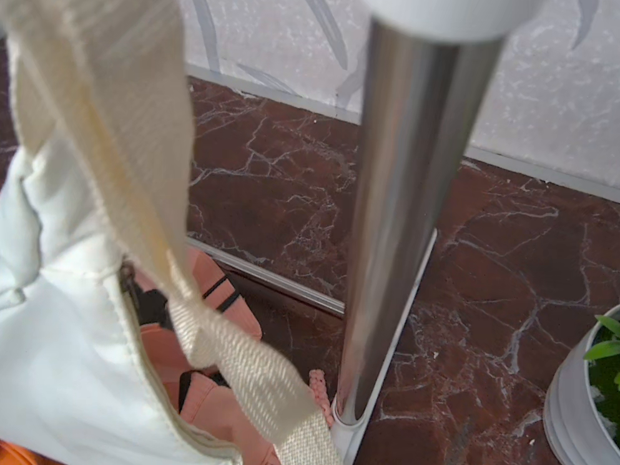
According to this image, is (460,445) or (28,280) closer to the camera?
(28,280)

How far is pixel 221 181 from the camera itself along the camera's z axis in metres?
0.519

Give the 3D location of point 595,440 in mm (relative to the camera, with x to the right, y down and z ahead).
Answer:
(183, 124, 258)

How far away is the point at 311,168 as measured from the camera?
522 millimetres

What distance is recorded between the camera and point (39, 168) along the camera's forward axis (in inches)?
3.97

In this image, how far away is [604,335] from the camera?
0.935 ft

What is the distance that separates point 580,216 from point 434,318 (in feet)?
0.688

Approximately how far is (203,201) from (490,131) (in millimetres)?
361

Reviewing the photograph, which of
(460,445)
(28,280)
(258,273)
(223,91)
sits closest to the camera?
(28,280)

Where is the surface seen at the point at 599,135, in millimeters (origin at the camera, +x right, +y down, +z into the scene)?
(327, -101, 473)

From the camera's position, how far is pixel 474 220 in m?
0.470

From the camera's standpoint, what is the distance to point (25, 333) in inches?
6.09

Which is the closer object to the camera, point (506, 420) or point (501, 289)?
point (506, 420)

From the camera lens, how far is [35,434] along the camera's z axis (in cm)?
20.0

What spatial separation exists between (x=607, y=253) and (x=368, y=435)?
0.313 m

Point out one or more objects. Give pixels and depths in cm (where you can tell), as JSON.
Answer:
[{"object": "salmon bag", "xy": [234, 310]}, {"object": "pot", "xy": [570, 417], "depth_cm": 28.4}]

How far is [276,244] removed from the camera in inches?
18.43

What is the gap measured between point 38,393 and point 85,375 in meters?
0.032
